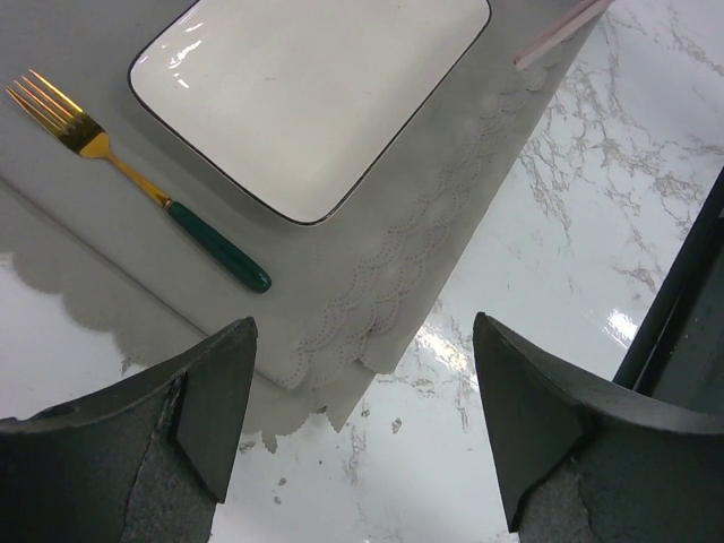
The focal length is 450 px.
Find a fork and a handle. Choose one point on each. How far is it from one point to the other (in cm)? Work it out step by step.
Fork: at (39, 96), depth ≈ 27.4 cm
Handle: at (217, 246), depth ≈ 28.7 cm
Difference in the image plane ≈ 14.2 cm
Depth difference = 28.7 − 27.4 = 1.3 cm
Distance = √(difference in the image plane² + depth difference²) = √(14.2² + 1.3²) = 14.3 cm
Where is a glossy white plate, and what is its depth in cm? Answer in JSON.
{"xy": [290, 91], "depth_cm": 31.4}
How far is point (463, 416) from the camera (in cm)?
33.3
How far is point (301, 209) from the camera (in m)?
0.288
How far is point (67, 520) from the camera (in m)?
0.061
